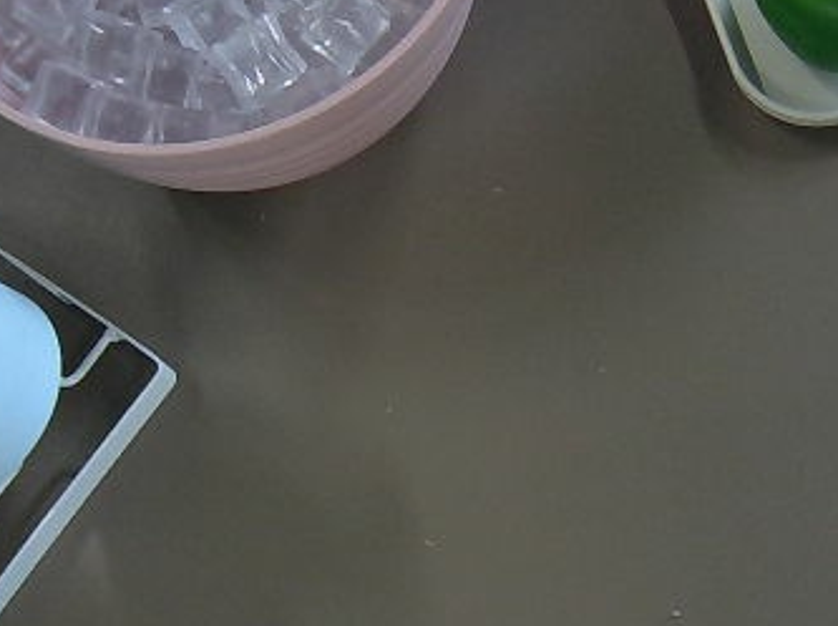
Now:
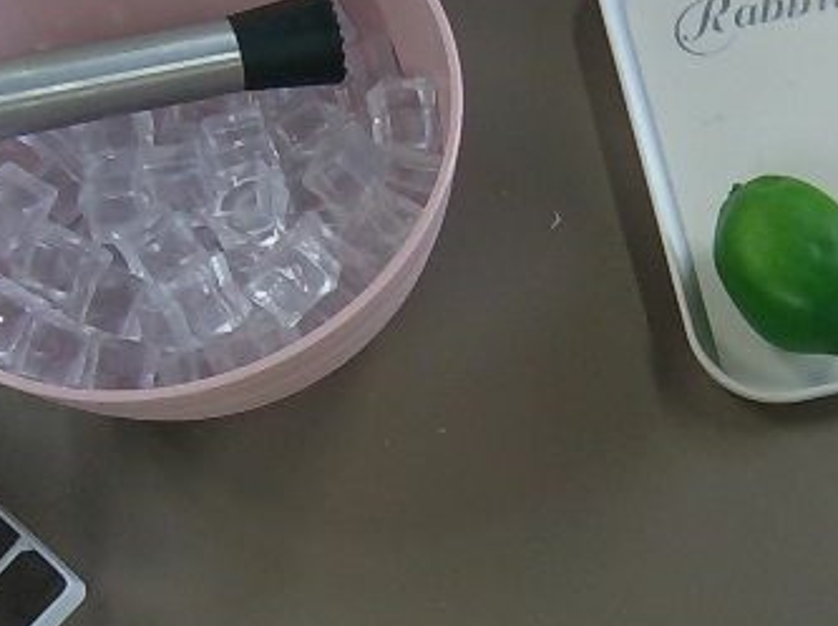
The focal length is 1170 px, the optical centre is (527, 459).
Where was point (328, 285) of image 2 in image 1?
[381, 25]
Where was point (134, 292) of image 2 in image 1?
[191, 66]
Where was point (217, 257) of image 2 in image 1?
[268, 17]
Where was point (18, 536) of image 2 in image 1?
[106, 328]
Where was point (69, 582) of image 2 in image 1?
[159, 365]
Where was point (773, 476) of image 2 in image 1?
[827, 198]
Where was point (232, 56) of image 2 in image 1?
out of view
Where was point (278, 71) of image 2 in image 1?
out of view
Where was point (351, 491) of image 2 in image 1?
[416, 257]
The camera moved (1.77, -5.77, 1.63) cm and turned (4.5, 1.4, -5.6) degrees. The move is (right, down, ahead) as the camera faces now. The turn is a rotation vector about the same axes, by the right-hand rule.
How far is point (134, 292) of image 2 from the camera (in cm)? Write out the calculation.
Same point in image 1: (191, 66)
Lens distortion: small
With the camera's turn undone = (191, 66) rotated by (-4.5, -1.4, 5.6) degrees = (203, 132)
Shift in y = 132 − 292 = -160 px
Pixels from centre = 132 − 459 = -327 px
Depth = (focal length × move down − pixels from centre × move ahead) ÷ shift = (1170 × (-5.77) − (-327) × 1.63) ÷ (-160) = (-6750.9 − (-533.01)) ÷ (-160) = -6217.89 ÷ (-160) = 38.9 cm
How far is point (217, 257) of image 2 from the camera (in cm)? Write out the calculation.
Same point in image 1: (268, 17)
Lens distortion: small
With the camera's turn undone = (268, 17) rotated by (-4.5, -1.4, 5.6) degrees = (284, 93)
Shift in y = 93 − 257 = -164 px
Pixels from centre = 93 − 459 = -366 px
Depth = (focal length × move down − pixels from centre × move ahead) ÷ shift = (1170 × (-5.77) − (-366) × 1.63) ÷ (-164) = (-6750.9 − (-596.58)) ÷ (-164) = -6154.32 ÷ (-164) = 37.5 cm
